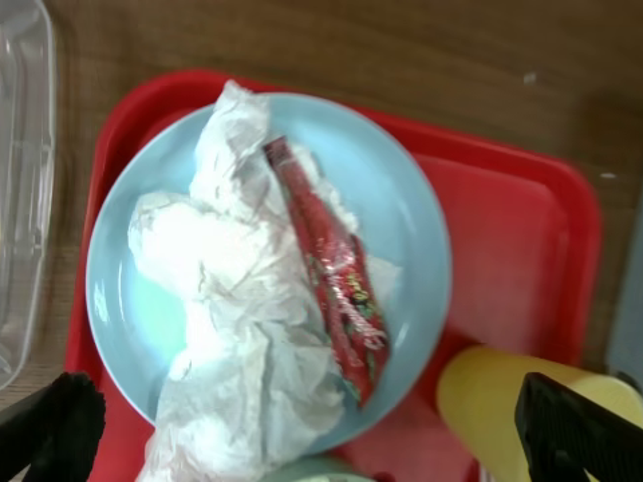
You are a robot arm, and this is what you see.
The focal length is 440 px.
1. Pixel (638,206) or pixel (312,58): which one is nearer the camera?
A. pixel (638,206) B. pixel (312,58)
B. pixel (312,58)
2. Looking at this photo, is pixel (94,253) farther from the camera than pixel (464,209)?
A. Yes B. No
B. No
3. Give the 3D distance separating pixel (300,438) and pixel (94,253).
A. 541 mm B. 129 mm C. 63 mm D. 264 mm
B. 129 mm
